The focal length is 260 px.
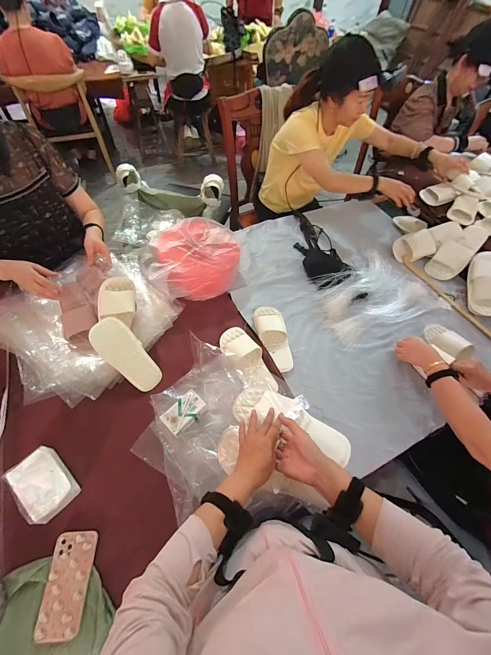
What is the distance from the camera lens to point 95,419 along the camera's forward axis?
69.9 cm

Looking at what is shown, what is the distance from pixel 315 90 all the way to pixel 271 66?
0.826m

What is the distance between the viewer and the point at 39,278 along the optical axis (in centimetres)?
77.2

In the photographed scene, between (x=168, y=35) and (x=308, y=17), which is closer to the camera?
(x=308, y=17)

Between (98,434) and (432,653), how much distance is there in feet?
2.330

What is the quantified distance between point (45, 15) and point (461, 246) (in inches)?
108.92

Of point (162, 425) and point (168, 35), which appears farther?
point (168, 35)

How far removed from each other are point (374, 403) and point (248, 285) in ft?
1.824

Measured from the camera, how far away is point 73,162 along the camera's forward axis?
209.0 centimetres

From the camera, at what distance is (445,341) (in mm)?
813

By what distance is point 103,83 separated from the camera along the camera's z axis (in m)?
1.751

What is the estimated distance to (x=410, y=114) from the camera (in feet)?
3.961

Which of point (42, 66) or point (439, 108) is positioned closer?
point (439, 108)

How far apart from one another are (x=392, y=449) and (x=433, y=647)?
59.4 cm

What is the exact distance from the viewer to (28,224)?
81.9 cm

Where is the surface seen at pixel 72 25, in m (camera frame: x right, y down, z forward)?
(-1.176, -2.057, 1.793)

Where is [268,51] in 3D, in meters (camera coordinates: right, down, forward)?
(0.129, -1.527, 1.456)

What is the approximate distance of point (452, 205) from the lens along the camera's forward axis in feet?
3.373

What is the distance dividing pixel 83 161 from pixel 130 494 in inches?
98.97

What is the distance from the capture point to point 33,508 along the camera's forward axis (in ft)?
1.760

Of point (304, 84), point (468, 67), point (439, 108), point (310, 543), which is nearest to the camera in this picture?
point (310, 543)

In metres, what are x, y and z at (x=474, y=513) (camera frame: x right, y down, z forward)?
(0.605, 0.491, 0.697)

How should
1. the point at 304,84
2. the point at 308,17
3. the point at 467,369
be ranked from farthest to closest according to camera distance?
the point at 308,17 > the point at 304,84 > the point at 467,369
